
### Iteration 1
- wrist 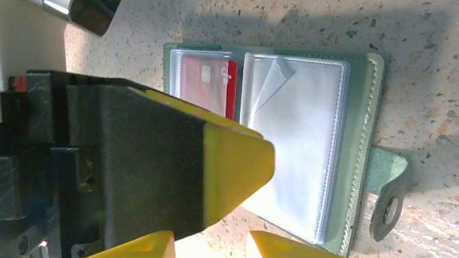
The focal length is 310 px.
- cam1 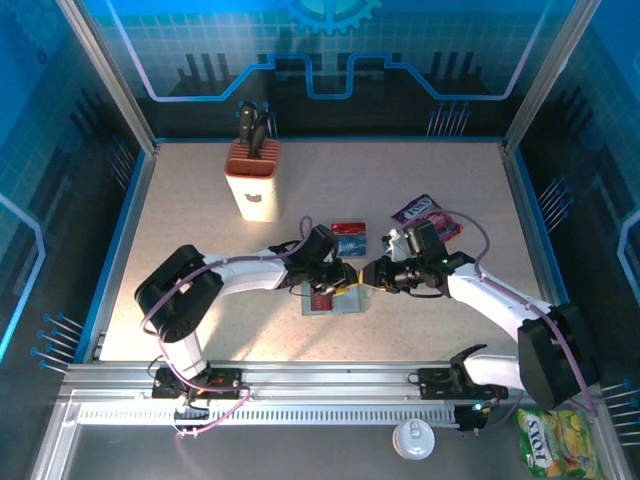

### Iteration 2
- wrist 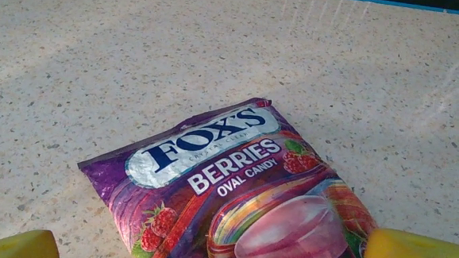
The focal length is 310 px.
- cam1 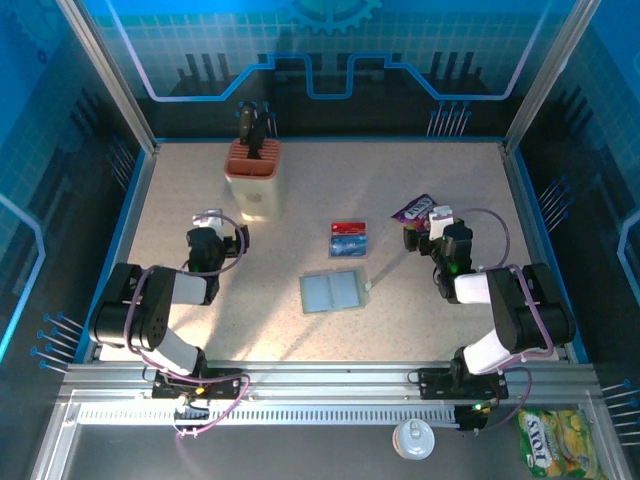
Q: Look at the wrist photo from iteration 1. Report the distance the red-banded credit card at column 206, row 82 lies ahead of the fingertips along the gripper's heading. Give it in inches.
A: 5.2
